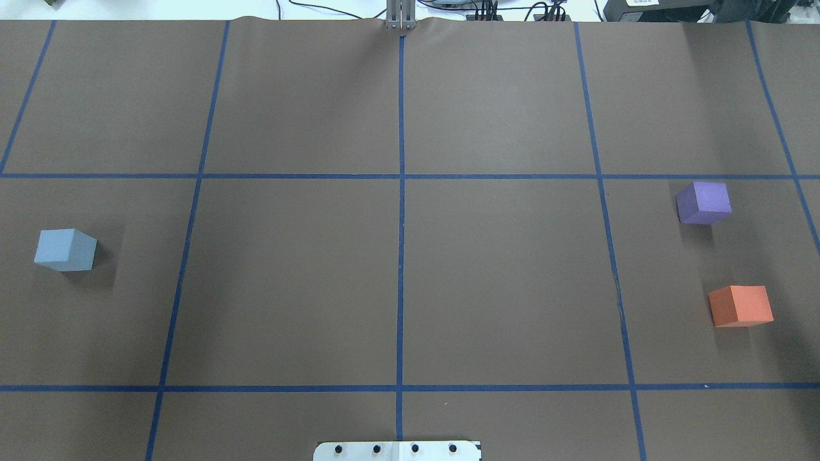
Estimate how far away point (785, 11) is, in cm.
111.2
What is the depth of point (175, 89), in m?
0.97
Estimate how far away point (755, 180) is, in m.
0.91
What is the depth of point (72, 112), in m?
0.94
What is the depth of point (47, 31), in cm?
102.2
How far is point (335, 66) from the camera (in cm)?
99.3
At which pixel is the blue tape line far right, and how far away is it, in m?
(801, 197), 0.896 m
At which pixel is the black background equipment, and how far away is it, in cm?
(722, 11), 114.7 cm
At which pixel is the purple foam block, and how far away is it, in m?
(701, 202), 0.821 m
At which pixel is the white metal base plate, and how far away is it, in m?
(401, 451), 0.705 m
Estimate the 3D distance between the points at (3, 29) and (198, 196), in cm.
66.1
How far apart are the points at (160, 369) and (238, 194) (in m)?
0.35
